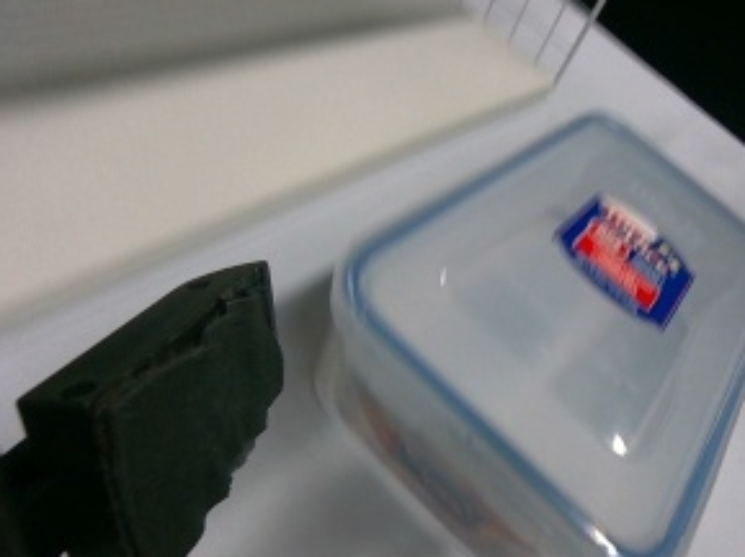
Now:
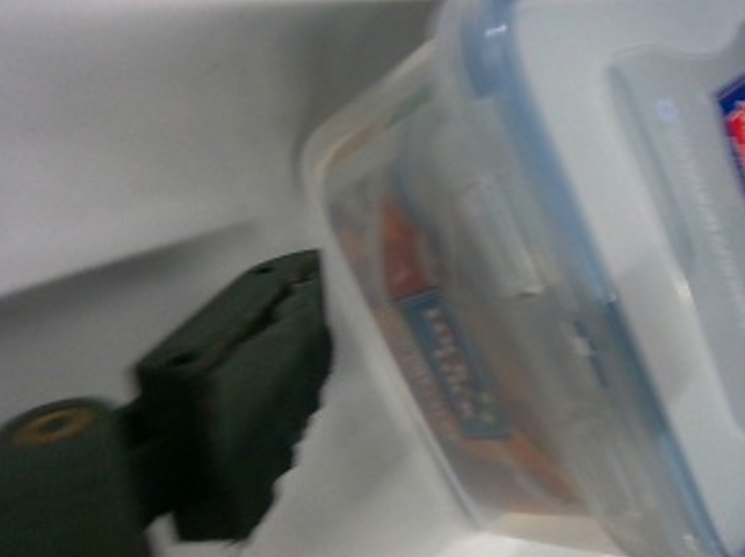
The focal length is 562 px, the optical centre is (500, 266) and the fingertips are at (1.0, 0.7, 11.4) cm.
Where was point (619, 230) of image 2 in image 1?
[473, 369]
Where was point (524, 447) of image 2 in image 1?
[493, 523]
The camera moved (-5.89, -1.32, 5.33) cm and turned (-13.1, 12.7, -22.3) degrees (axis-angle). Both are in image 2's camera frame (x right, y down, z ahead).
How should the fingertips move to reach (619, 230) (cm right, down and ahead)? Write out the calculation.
Same point in image 1: (473, 369)
Lens distortion: small
Corrected for the turn = (473, 369) rotated by (13.1, -12.7, 22.3) degrees = (335, 201)
Shift in x = 335 − 619 = -284 px
Pixels from centre = 335 − 500 = -165 px
Depth = (focal length × move right − pixels from centre × move ahead) / shift = (562 × (-5.89) − (-165) × 5.33) / (-284) = (-3310.18 − (-879.45)) / (-284) = -2430.73 / (-284) = 8.6 cm
Right of the camera = (x − centre x) × depth / focal length = (619 − 500) × 8.6 / 562 = 1.8 cm
Down from the camera = (y − centre y) × depth / focal length = (230 − 266) × 8.6 / 562 = -0.6 cm
Offset = (right, down, depth) − fingertips = (1.8, -0.6, 8.6) − (1.0, 0.7, 11.4) = (0.8, -1.3, -2.8) cm
Would closing now pinch that exact spot? no
